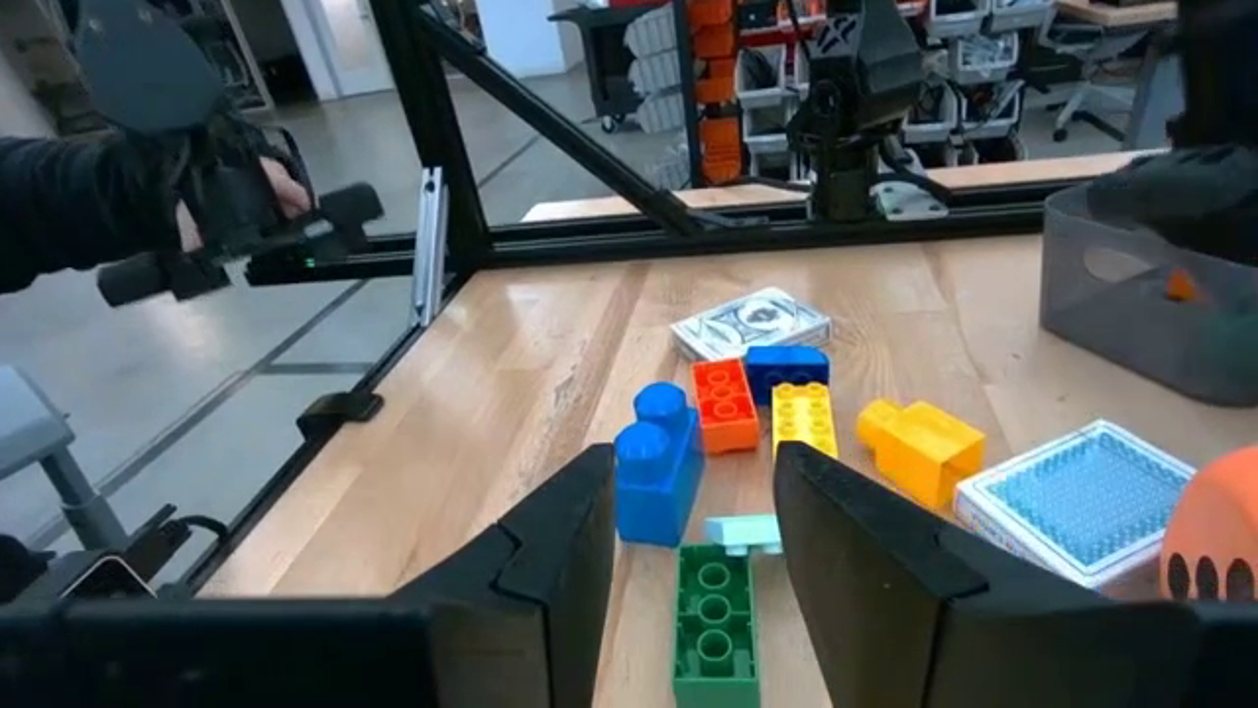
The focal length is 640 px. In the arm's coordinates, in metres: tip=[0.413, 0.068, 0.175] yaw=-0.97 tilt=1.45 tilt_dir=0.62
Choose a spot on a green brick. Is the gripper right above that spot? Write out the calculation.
Green brick: at (714, 649)
Where the gripper would land: below the image
Offset right in the image: about -0.002 m
Offset up in the image: about 0.077 m
Image right, in the arm's axes = (cos(yaw), sin(yaw)) = (cos(-0.97), sin(-0.97)) = (0.565, -0.825)
Image up, in the arm's axes = (-sin(yaw), cos(yaw)) = (0.825, 0.565)
Move = offset right * image right + offset up * image up = -0.002 * (0.565, -0.825) + 0.077 * (0.825, 0.565) = (0.062, 0.045) m
Target = tip + move = (0.413, 0.068) + (0.062, 0.045) = (0.475, 0.113) m
Length of the move = sqrt(0.062^2 + 0.045^2) = 0.077 m
Lined up (within 0.02 m)? 0.077 >= 0.02, so no
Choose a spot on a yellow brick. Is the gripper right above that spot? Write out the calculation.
Yellow brick: at (800, 402)
Where the gripper would land: below the image
Offset right in the image: about 0.065 m
Offset up in the image: about 0.216 m
Image right, in the arm's axes = (cos(yaw), sin(yaw)) = (cos(-0.97), sin(-0.97)) = (0.565, -0.825)
Image up, in the arm's axes = (-sin(yaw), cos(yaw)) = (0.825, 0.565)
Move = offset right * image right + offset up * image up = 0.065 * (0.565, -0.825) + 0.216 * (0.825, 0.565) = (0.215, 0.068) m
Target = tip + move = (0.413, 0.068) + (0.215, 0.068) = (0.628, 0.136) m
Length of the move = sqrt(0.215^2 + 0.068^2) = 0.225 m
Lined up (within 0.02 m)? 0.225 >= 0.02, so no
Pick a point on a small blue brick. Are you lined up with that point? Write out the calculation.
Small blue brick: at (779, 364)
Where the gripper would land: below the image
Offset right in the image: about 0.058 m
Offset up in the image: about 0.242 m
Image right, in the arm's axes = (cos(yaw), sin(yaw)) = (cos(-0.97), sin(-0.97)) = (0.565, -0.825)
Image up, in the arm's axes = (-sin(yaw), cos(yaw)) = (0.825, 0.565)
Move = offset right * image right + offset up * image up = 0.058 * (0.565, -0.825) + 0.242 * (0.825, 0.565) = (0.232, 0.089) m
Target = tip + move = (0.413, 0.068) + (0.232, 0.089) = (0.645, 0.157) m
Length of the move = sqrt(0.232^2 + 0.089^2) = 0.248 m
Lined up (within 0.02 m)? 0.248 >= 0.02, so no
